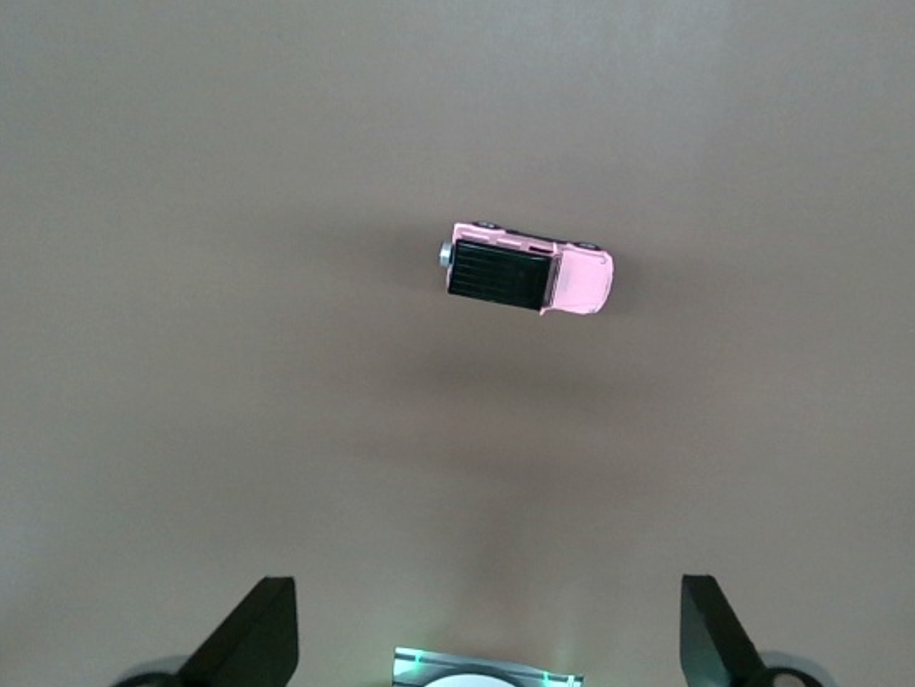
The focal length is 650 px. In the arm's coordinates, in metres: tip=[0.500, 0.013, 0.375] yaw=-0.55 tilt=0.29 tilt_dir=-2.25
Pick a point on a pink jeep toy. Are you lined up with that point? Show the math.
Pink jeep toy: at (498, 265)
Going straight down, the gripper lands at: (533, 256)
Gap right in the picture: about -0.025 m
Gap up in the picture: about -0.006 m
Picture right, in the arm's axes = (cos(yaw), sin(yaw)) = (cos(-0.55), sin(-0.55)) = (0.853, -0.523)
Picture up, in the arm's axes = (-sin(yaw), cos(yaw)) = (0.523, 0.853)
Move = gap right * picture right + gap up * picture up = -0.025 * (0.853, -0.523) + (-0.006) * (0.523, 0.853) = (-0.024, 0.008) m
New position = tip + move = (0.500, 0.013) + (-0.024, 0.008) = (0.476, 0.021) m
Distance to move = sqrt((-0.024)^2 + 0.008^2) = 0.025 m
Lined up (within 0.02 m)? 0.025 >= 0.02, so no
